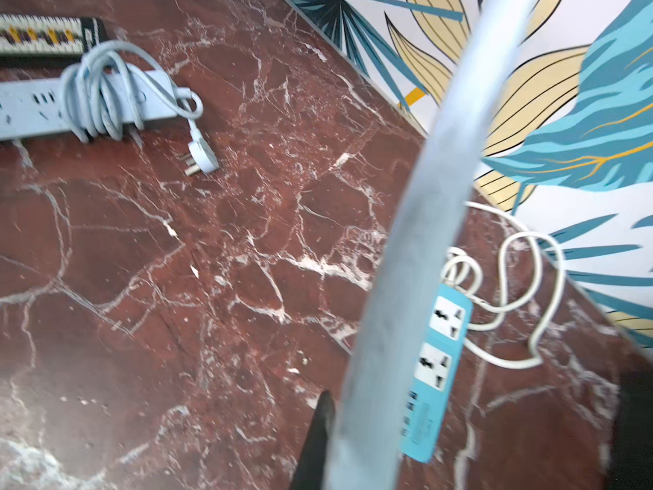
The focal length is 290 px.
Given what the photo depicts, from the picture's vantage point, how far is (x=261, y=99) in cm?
42.9

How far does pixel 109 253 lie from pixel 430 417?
355 mm

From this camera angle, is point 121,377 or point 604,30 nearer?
point 121,377

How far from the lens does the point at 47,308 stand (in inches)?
10.62

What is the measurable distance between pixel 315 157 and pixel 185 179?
172 millimetres

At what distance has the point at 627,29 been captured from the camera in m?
0.299

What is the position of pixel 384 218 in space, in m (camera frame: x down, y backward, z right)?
(-0.035, -0.403, 0.082)

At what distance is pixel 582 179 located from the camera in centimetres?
39.8

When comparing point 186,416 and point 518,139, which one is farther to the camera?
point 518,139

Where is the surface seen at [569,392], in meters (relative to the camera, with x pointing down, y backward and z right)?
(0.181, -0.371, 0.321)

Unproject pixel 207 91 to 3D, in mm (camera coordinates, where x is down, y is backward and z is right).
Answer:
(-203, -409, -168)

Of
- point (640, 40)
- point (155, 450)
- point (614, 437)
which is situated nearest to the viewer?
point (155, 450)

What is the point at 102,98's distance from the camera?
11.90 inches

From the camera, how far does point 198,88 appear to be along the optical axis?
407 mm

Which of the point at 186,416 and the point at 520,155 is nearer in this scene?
the point at 186,416

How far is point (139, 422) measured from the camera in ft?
0.838

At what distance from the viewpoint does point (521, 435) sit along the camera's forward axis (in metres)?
0.333

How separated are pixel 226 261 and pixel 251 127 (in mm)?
188

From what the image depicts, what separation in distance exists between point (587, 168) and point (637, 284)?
0.190 m

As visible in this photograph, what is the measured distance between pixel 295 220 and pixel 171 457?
0.246 metres

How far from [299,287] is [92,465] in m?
0.218

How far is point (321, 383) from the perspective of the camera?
0.990 ft

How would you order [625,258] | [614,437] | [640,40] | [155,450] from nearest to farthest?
[155,450] < [640,40] < [614,437] < [625,258]
